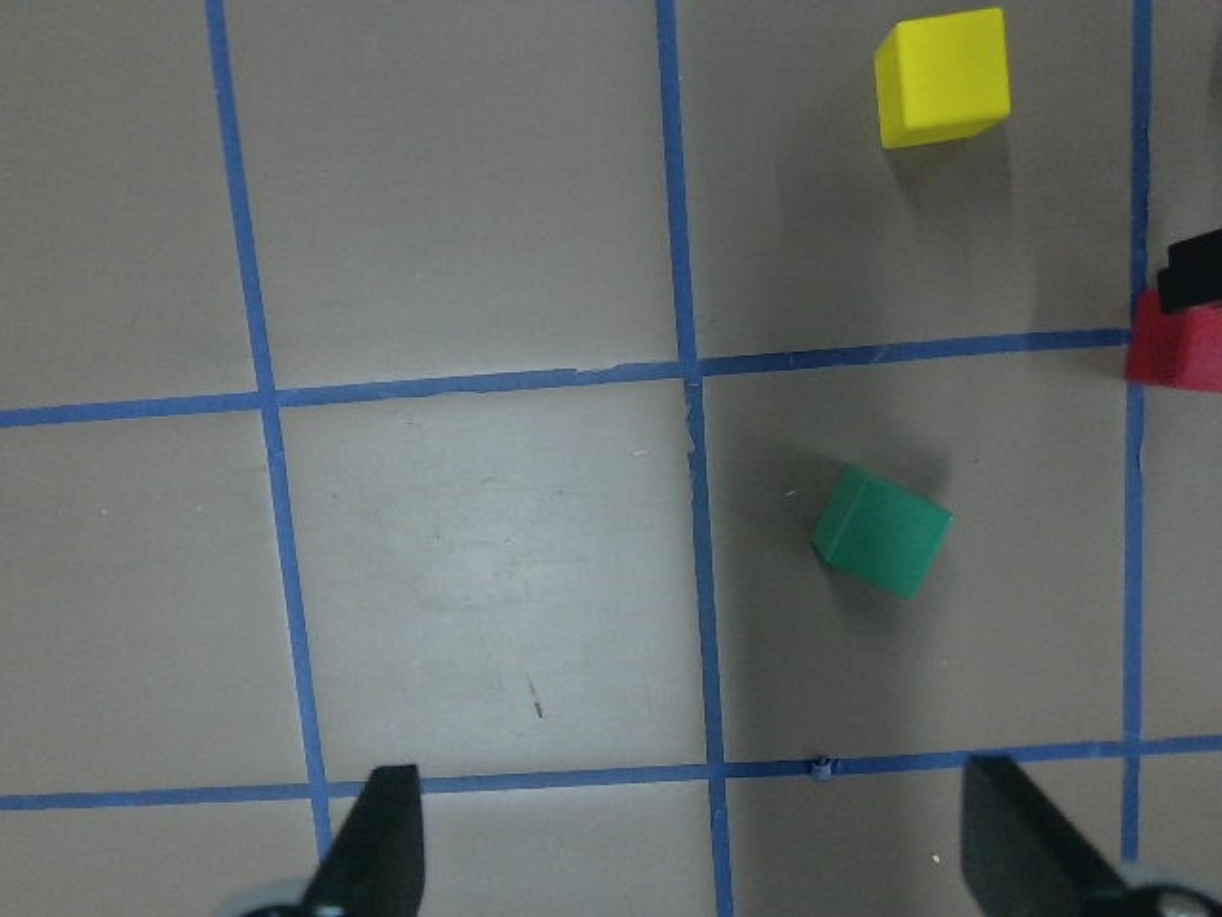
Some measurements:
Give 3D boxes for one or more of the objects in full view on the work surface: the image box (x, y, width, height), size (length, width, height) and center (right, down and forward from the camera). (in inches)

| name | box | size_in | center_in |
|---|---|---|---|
| yellow cube | [874, 8, 136, 141] | [2.2, 2.1, 1.8] | [6.2, -7.2, 17.1] |

